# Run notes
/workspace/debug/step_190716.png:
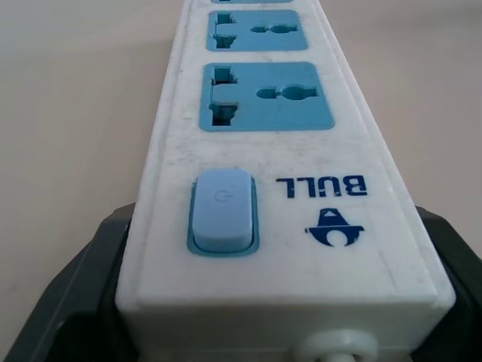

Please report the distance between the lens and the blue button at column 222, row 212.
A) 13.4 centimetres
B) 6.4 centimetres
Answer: B
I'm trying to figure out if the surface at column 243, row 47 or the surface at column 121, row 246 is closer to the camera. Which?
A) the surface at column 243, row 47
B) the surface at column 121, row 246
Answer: B
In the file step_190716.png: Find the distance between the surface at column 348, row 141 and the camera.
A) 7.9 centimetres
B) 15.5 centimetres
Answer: A
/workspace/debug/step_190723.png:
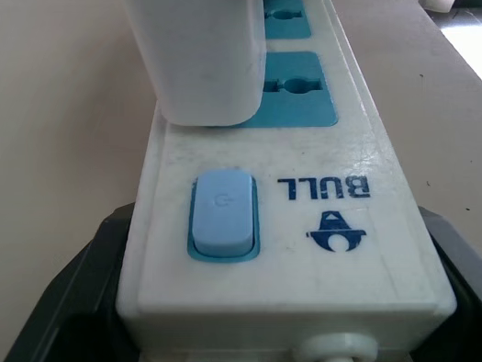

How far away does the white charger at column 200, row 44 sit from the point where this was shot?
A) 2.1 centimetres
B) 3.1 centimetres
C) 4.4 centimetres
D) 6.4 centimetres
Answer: D
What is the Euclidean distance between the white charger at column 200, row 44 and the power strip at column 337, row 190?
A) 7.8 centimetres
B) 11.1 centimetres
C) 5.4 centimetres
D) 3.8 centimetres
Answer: D
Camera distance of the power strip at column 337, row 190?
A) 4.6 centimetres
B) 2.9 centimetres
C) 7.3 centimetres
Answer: C
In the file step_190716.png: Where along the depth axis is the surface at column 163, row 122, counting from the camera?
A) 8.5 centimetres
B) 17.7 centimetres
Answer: A
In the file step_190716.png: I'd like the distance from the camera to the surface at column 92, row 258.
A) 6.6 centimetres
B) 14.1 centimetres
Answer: A
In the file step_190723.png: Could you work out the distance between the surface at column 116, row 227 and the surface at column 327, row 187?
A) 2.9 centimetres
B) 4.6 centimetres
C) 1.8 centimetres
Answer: B
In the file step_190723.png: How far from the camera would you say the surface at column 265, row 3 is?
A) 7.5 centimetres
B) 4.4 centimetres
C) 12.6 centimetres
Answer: C
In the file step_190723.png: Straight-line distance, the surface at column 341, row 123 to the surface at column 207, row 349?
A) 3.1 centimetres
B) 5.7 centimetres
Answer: B
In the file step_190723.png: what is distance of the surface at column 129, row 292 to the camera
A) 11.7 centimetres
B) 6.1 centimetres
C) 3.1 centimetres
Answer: B
